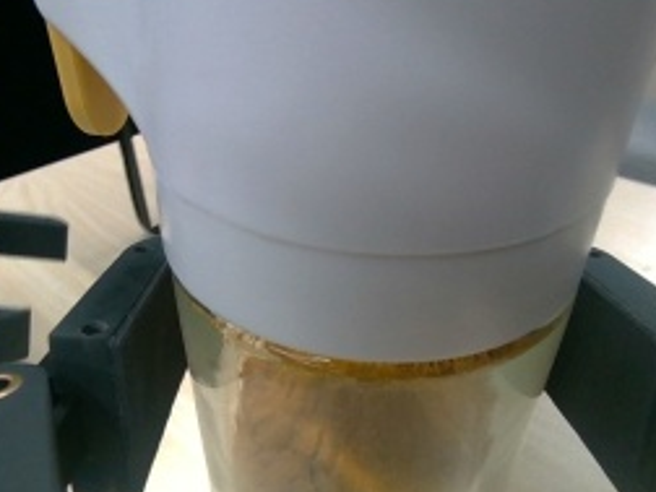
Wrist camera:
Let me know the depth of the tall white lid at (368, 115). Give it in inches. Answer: It's about 2.1 inches away.
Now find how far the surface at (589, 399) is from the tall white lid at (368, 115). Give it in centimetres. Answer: The distance is about 6.2 centimetres.
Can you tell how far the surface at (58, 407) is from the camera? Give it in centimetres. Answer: The camera is 7.1 centimetres from the surface at (58, 407).
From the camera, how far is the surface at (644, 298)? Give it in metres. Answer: It's 0.082 metres away.
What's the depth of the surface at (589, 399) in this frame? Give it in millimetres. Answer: Estimated at 88 millimetres.
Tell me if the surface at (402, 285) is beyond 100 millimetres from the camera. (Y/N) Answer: N.
